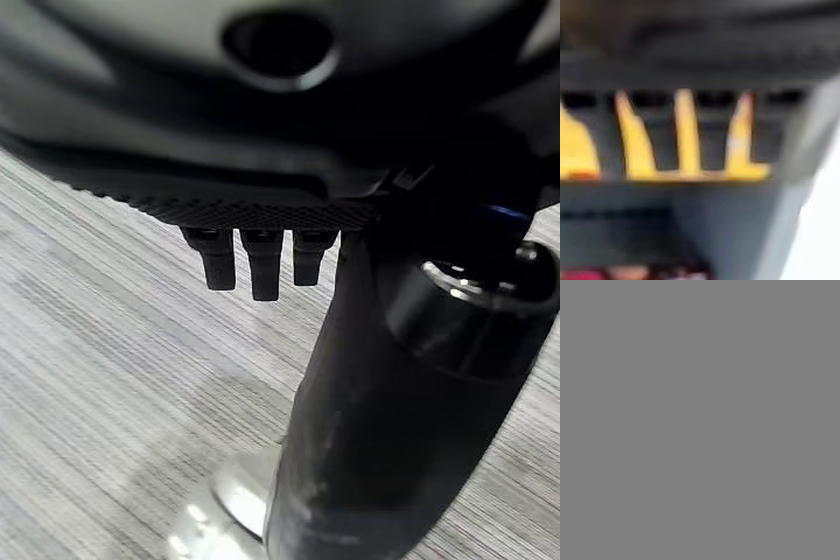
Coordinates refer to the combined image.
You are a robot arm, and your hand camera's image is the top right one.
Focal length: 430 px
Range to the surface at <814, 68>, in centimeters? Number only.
7.3
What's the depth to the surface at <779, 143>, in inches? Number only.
5.1
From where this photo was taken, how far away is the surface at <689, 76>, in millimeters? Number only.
77
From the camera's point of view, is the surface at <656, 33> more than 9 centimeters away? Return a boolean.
false
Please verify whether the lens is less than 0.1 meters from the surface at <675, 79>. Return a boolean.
true
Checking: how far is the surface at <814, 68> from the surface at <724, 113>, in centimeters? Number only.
4.6
